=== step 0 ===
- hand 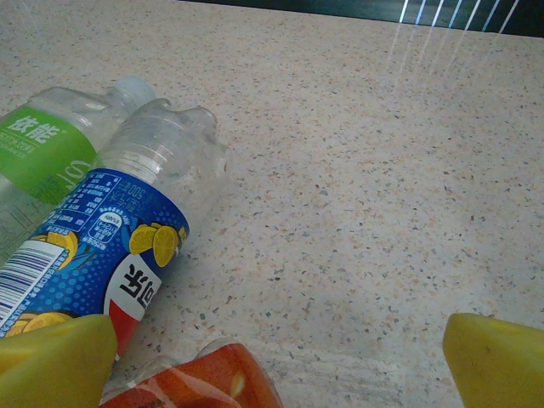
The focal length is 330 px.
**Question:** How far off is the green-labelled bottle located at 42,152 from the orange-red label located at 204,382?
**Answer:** about 5.4 in

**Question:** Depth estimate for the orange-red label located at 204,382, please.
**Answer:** about 3.8 in

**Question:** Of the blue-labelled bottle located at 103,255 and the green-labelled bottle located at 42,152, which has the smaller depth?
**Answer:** the blue-labelled bottle

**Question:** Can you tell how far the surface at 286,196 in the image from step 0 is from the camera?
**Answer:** about 8.5 in

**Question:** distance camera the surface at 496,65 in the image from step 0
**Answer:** about 12.8 in

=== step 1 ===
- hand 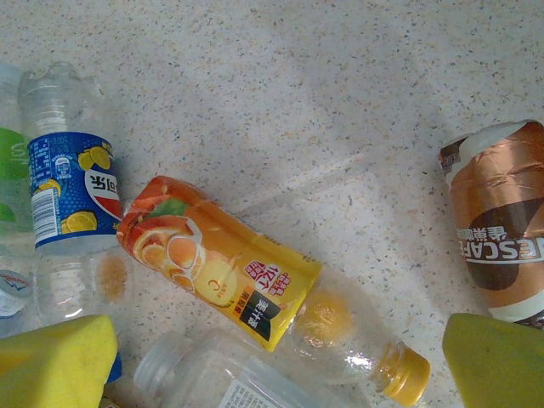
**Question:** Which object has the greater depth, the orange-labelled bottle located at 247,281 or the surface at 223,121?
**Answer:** the surface at 223,121

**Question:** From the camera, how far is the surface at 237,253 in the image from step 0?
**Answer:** about 7.5 in

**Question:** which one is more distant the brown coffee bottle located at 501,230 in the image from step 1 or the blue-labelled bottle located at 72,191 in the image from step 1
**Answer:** the blue-labelled bottle

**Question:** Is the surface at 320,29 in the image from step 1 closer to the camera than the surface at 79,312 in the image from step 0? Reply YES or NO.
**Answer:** NO

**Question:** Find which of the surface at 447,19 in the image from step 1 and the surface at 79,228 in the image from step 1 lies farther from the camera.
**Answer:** the surface at 447,19 in the image from step 1

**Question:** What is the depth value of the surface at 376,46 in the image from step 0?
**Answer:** about 13.6 in

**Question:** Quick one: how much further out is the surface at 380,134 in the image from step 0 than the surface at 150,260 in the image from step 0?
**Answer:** about 4.6 in

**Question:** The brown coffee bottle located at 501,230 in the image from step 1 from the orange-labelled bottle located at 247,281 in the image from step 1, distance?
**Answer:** about 5.6 in

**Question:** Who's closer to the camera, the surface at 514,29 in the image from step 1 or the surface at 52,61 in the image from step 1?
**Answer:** the surface at 514,29 in the image from step 1

